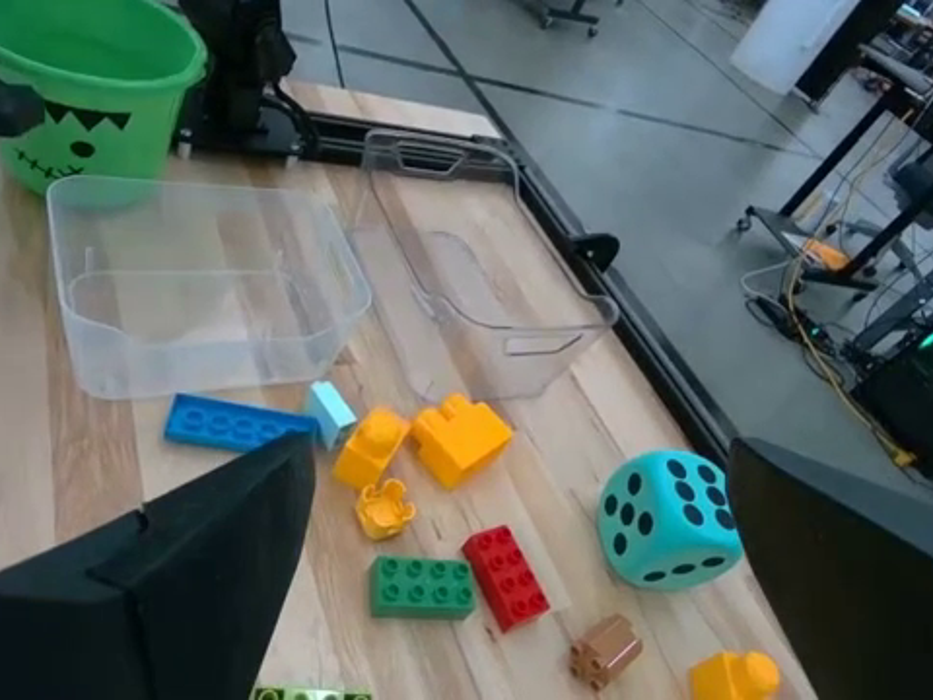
1. Would the centre of the photo get closer to the cyan die near (x=669, y=537) if the cyan die near (x=669, y=537) were nudged slightly leftward?
yes
2. If objects in the photo were listed from top to bottom, which of the blue brick near (x=329, y=409) or the green brick near (x=418, y=586) would come earlier?
the blue brick
3. As a shutter curtain closes across the frame starting from the right, which is hidden last, the green brick near (x=418, y=586) or the cyan die near (x=669, y=537)?
the green brick
